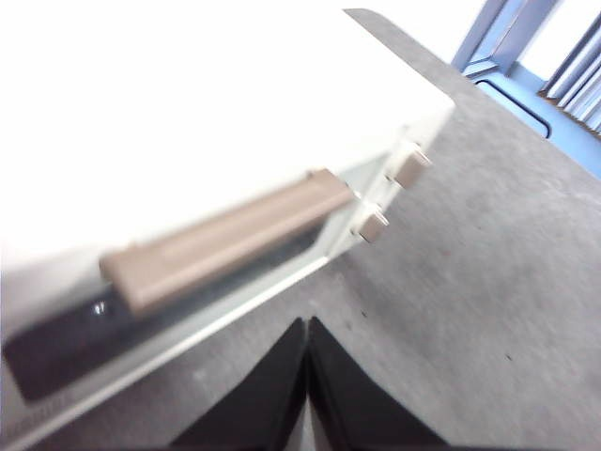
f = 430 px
Along the camera's depth axis, how much farther is the surface at [390, 272] than the surface at [317, 89]? Answer: 208 mm farther.
Who's closer to the camera, the surface at [300, 417] or the surface at [521, 191]? Answer: The surface at [300, 417] is closest.
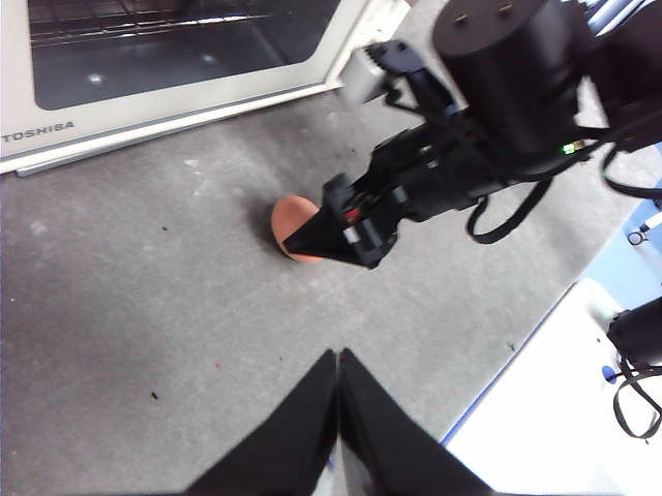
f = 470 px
Along the camera's depth axis, how much farther is the surface at [326, 304] than the surface at [357, 220]? Answer: 79 mm farther.
Who's closer to the camera, the surface at [505, 159] or the surface at [534, 289]? Answer: The surface at [505, 159] is closest.
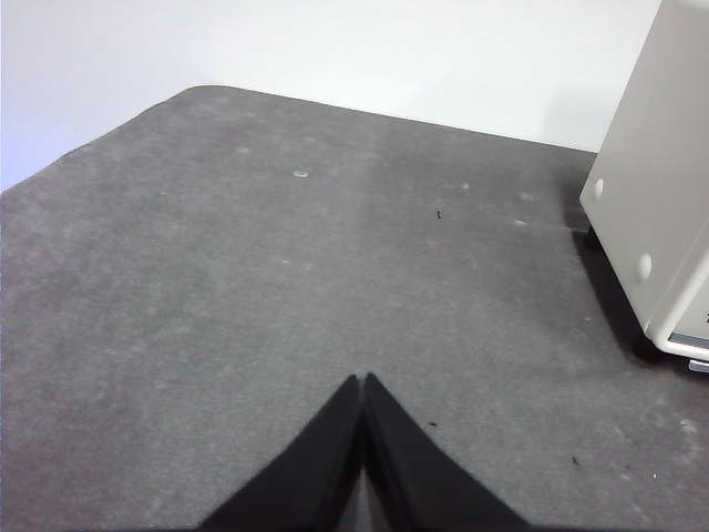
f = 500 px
Along the camera's depth axis, how much farther is the surface at [41, 135] than the surface at [145, 441]? Answer: 520 mm farther.
Who's closer to the camera, the surface at [428, 366] or the surface at [4, 132]? Answer: The surface at [428, 366] is closest.
